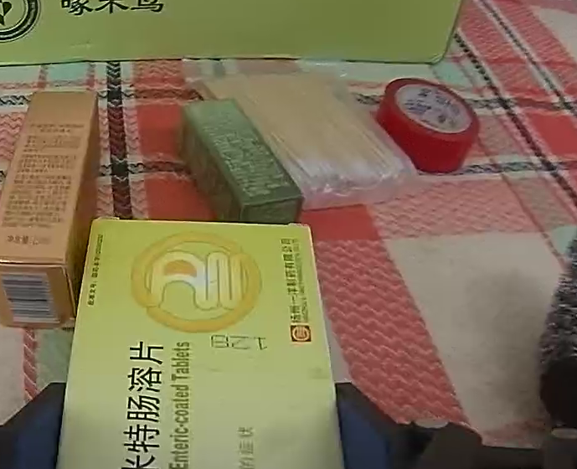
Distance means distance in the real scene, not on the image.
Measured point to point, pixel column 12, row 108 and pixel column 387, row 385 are 19 centimeters apart.
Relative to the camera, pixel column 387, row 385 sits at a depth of 18 centimeters.
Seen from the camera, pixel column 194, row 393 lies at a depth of 14 centimeters.
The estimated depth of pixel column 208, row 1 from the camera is 27 centimeters.
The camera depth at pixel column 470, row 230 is 24 centimeters.
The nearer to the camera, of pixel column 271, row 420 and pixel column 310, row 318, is pixel column 271, row 420.
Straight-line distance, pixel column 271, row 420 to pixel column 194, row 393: 2 centimeters.
